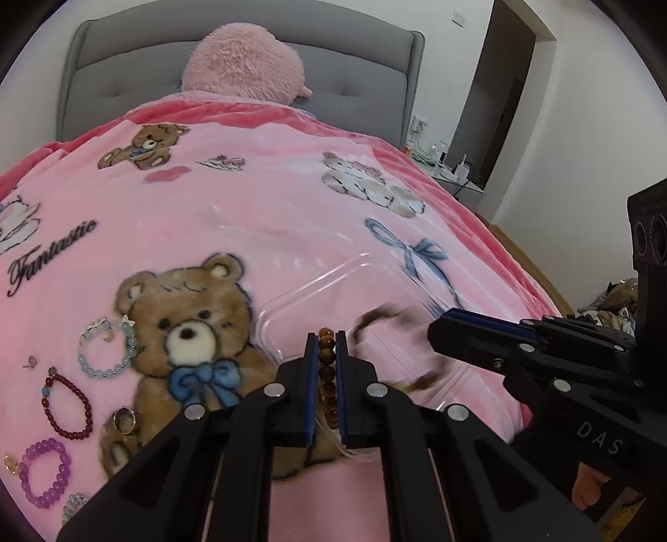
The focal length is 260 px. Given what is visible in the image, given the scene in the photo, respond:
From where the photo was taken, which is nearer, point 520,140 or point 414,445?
point 414,445

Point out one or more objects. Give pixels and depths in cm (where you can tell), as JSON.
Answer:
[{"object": "purple bracelet", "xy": [44, 473]}, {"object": "dark red bracelet", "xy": [67, 407]}, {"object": "pale blue bracelet", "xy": [106, 348]}, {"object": "ring", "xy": [125, 420]}, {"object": "clear plastic tray", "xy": [375, 267]}, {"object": "pink bear blanket", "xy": [271, 209], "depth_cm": 32.8}]

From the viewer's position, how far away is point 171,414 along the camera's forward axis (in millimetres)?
128

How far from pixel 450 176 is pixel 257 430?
4.040 feet

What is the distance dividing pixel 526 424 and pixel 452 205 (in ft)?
1.659

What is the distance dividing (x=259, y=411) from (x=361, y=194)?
0.406 m

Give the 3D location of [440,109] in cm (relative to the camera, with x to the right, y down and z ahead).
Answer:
(61.0, -95.1, 109.3)

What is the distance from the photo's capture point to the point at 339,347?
0.105 metres

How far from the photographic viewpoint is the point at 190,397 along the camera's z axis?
142 mm

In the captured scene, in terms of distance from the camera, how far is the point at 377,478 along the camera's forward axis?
0.435ft

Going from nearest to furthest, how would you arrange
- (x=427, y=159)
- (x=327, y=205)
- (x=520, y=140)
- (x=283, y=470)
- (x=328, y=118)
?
(x=283, y=470)
(x=327, y=205)
(x=328, y=118)
(x=427, y=159)
(x=520, y=140)

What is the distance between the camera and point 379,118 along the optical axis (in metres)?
0.889

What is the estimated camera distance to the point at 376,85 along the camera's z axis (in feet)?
2.669

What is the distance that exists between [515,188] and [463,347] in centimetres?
233.0

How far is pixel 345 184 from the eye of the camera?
43.8cm

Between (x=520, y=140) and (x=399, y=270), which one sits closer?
(x=399, y=270)

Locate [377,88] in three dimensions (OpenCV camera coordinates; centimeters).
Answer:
(19.6, -78.6, 82.2)

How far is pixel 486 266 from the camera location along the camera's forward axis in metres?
0.372
